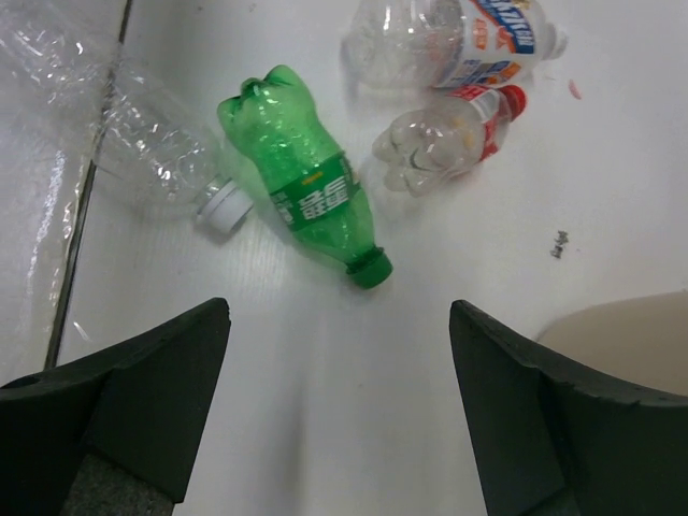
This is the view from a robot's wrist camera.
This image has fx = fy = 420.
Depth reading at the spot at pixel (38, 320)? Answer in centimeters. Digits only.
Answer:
24.9
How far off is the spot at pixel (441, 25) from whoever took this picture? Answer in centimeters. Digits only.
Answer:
31.5
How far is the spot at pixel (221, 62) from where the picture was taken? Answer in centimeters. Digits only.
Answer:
31.5
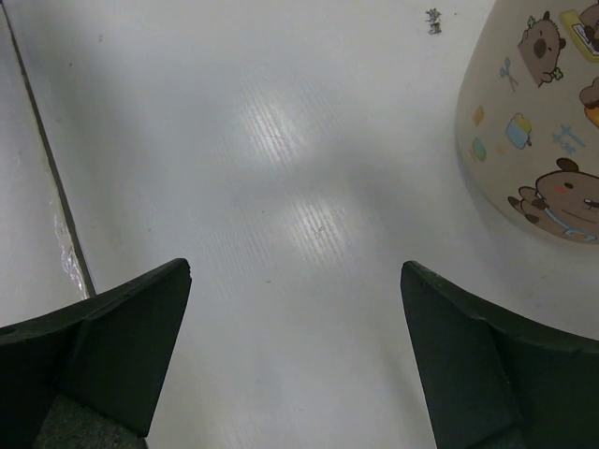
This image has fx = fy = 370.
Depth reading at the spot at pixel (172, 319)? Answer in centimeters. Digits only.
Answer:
13.2
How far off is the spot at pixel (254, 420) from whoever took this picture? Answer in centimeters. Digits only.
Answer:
27.4
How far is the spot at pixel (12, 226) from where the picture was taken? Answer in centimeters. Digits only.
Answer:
32.6
